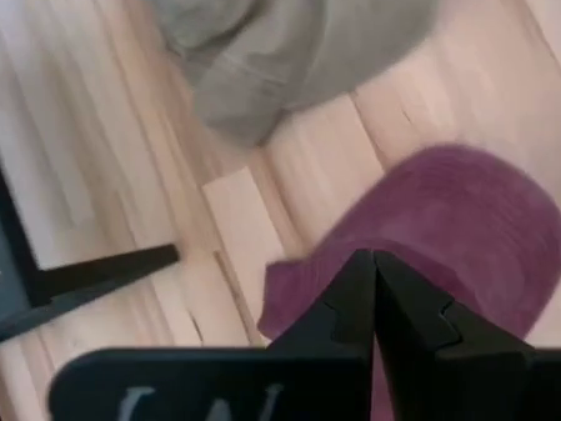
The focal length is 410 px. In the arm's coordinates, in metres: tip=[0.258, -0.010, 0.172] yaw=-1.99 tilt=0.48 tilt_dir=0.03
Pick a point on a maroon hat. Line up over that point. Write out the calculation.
Maroon hat: at (460, 241)
Going straight down, the gripper lands at: (410, 245)
Offset right in the picture: about 0.031 m
Offset up in the picture: about 0.004 m
Picture right, in the arm's axes = (cos(yaw), sin(yaw)) = (cos(-1.99), sin(-1.99)) = (-0.407, -0.913)
Picture up, in the arm's axes = (-sin(yaw), cos(yaw)) = (0.913, -0.407)
Move = offset right * picture right + offset up * picture up = 0.031 * (-0.407, -0.913) + 0.004 * (0.913, -0.407) = (-0.009, -0.030) m
Target = tip + move = (0.258, -0.010) + (-0.009, -0.030) = (0.249, -0.040) m
Length of the move = sqrt((-0.009)^2 + (-0.030)^2) = 0.031 m
Lined up to begin with (within 0.02 m)? 0.031 >= 0.02, so no
